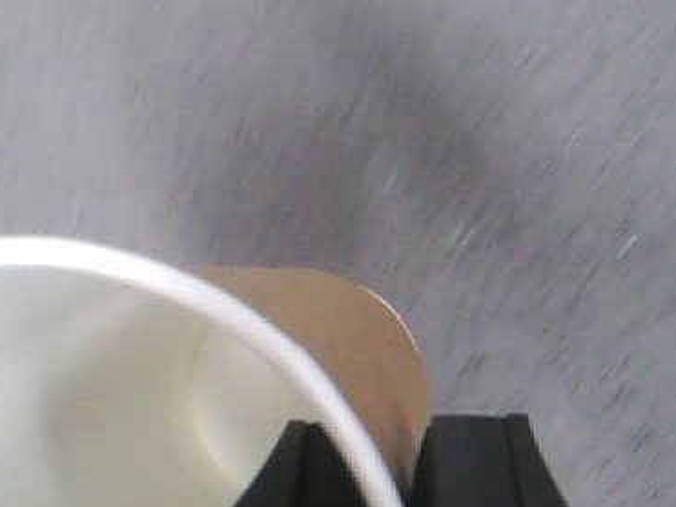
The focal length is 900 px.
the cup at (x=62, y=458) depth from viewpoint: 16.8 cm
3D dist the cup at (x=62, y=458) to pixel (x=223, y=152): 23.1 cm
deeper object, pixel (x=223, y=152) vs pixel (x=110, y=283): Pixel (x=223, y=152)
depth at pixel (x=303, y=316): 15.5 cm
